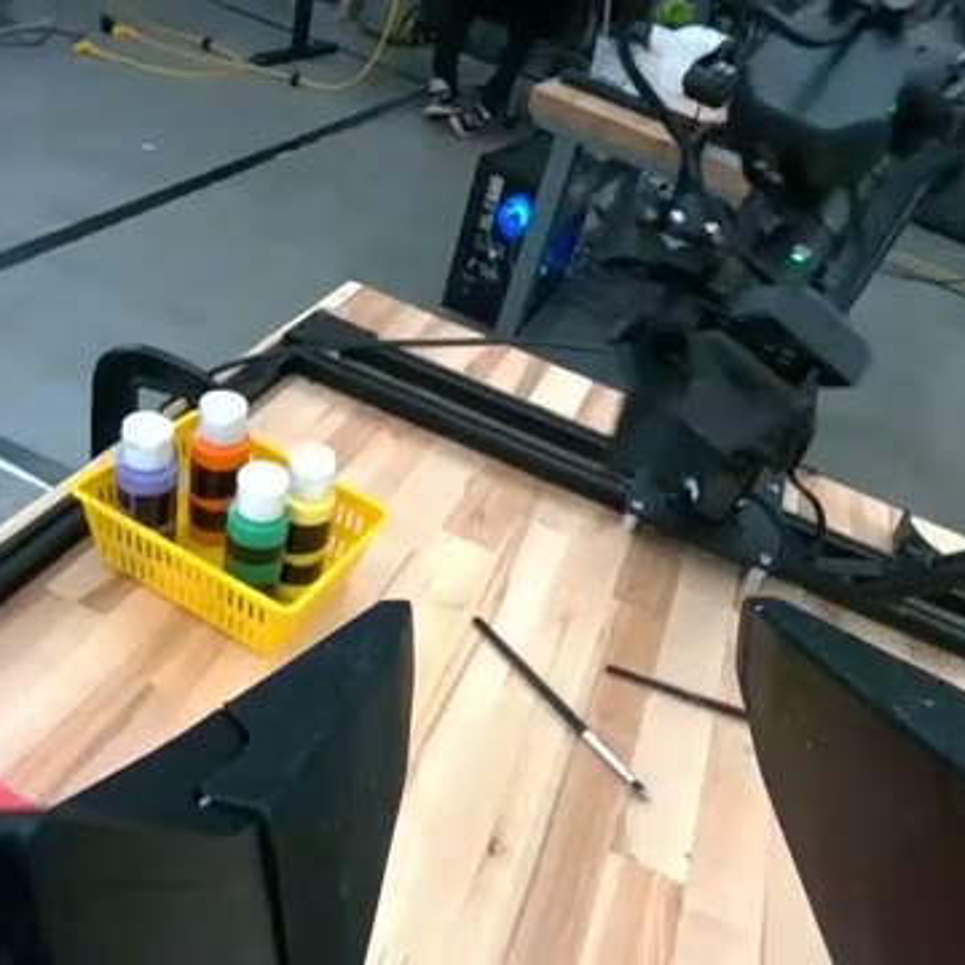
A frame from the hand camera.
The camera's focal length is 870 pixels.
**Question:** Ignoring left-right and up-down, how far ahead of the fingers along the gripper's axis is the yellow basket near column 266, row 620 (inches)? Leave out the unit.
**Answer:** 12.8

**Question:** How far past the fingertips, in the pointing direction, is the bottle near column 146, row 467 (inches)? Leave out the unit.
**Answer:** 13.9

**Question:** Which way should the end effector shift to line up with the bottle near column 146, row 467, left or right?
**Answer:** left

